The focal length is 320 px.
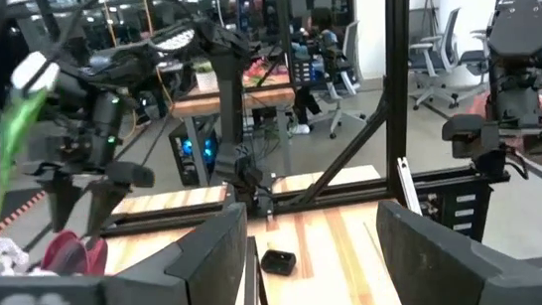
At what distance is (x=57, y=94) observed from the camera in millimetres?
427

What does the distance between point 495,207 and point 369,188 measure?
5.640 ft

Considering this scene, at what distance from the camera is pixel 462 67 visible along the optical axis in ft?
12.273

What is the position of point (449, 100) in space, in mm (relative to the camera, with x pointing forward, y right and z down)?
(3814, 2173, -628)

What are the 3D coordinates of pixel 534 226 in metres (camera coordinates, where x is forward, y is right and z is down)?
(1.790, 1.550, 0.431)

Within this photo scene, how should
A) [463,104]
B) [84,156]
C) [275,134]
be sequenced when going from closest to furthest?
[84,156] → [275,134] → [463,104]

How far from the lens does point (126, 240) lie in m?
0.776

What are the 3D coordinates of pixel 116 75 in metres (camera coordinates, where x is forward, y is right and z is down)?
(0.470, -0.220, -0.111)

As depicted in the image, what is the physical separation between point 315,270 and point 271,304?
4.13 inches

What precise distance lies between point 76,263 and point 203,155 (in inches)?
81.52

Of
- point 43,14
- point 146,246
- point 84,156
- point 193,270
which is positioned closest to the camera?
point 193,270

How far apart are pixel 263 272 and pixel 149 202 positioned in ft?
1.544

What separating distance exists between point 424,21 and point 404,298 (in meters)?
4.669

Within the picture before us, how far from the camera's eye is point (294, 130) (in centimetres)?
343.5

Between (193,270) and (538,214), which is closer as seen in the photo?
(193,270)

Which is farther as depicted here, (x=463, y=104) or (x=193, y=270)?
(x=463, y=104)

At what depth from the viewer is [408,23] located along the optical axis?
2.046ft

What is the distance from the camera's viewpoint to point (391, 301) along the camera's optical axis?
0.505m

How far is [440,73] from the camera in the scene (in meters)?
3.703

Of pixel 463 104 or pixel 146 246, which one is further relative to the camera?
pixel 463 104

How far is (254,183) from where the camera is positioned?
0.752m

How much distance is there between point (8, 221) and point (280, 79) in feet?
8.079

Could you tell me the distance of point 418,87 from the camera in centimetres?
384.4
